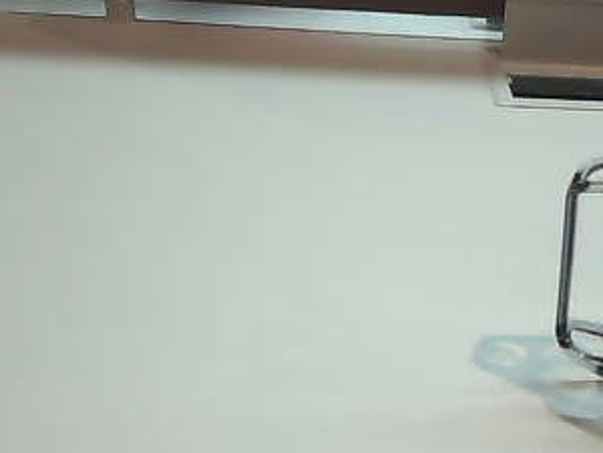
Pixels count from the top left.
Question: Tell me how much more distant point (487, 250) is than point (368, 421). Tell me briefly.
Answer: About 0.115 m.

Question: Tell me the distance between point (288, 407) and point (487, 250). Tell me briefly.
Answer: Best guess: 0.158 m.

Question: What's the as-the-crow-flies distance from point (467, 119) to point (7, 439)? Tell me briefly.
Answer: Best guess: 0.384 m.

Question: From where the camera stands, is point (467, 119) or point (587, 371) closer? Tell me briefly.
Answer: point (587, 371)

